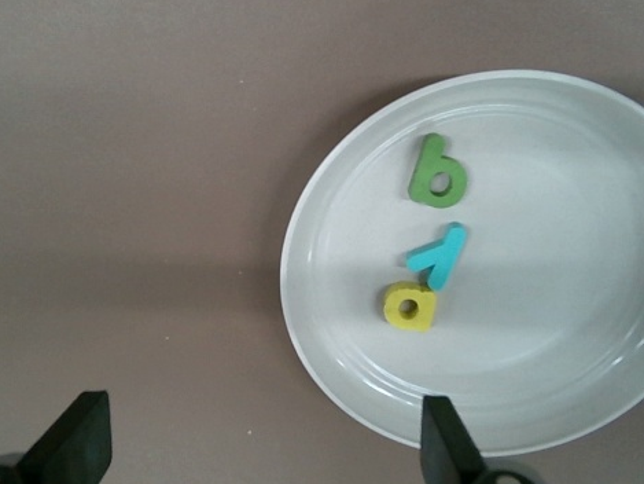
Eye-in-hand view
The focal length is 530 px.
[INFO] the beige plate at x=604, y=337 observed depth: 10.9 inches
[INFO] lens-to-spot at x=203, y=153 distance: 10.2 inches
[INFO] the spot at x=17, y=451 range from camera: 13.4 inches
[INFO] the spot at x=221, y=143 depth from viewpoint: 10.1 inches
